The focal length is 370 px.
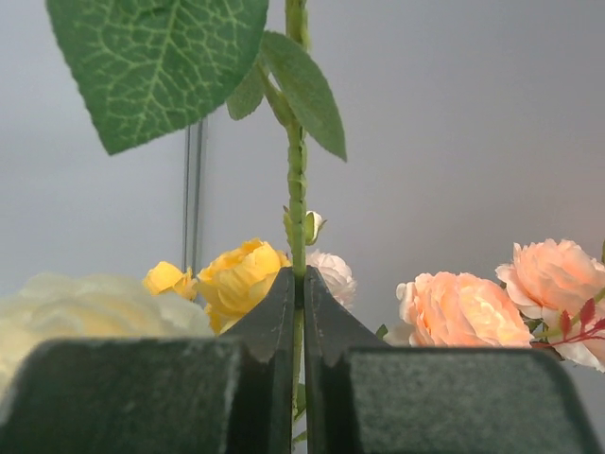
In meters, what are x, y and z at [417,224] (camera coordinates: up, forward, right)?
(0.010, 0.491, 0.151)

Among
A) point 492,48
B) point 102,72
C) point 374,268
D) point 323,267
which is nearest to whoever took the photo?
point 102,72

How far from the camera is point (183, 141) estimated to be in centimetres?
72.2

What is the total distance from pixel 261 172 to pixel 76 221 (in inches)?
13.66

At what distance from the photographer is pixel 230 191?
70.2 centimetres

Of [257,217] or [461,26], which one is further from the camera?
[257,217]

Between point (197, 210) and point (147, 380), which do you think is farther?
point (197, 210)

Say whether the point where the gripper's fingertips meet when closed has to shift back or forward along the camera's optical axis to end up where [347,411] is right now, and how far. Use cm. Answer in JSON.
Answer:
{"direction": "back", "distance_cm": 11.5}

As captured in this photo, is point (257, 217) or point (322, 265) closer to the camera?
point (322, 265)

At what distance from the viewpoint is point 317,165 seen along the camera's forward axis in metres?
0.543

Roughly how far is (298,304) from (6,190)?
668 millimetres

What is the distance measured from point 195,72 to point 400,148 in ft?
1.380

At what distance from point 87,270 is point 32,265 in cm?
9.0

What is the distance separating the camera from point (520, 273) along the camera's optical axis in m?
0.199

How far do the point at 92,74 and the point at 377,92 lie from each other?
17.19 inches

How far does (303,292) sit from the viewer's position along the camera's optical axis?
0.375ft

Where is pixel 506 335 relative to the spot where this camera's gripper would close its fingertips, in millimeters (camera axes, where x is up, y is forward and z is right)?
(-32, 27, 99)

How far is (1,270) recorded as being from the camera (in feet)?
2.010

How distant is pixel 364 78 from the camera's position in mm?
464

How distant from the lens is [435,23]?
1.317 ft

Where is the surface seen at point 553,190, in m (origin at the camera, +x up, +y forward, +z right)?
(0.046, 0.401, 0.274)

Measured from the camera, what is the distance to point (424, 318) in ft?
0.611

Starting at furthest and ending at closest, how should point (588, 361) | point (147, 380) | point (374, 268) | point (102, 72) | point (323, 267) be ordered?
point (374, 268)
point (323, 267)
point (588, 361)
point (102, 72)
point (147, 380)

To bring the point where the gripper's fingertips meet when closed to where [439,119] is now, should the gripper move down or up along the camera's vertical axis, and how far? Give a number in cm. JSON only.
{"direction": "up", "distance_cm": 14.8}

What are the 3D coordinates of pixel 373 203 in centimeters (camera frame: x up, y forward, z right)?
(3.9, 50.8, 9.7)

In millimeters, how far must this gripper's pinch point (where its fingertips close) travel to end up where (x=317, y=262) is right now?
181

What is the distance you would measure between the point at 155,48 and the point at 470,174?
0.430 metres
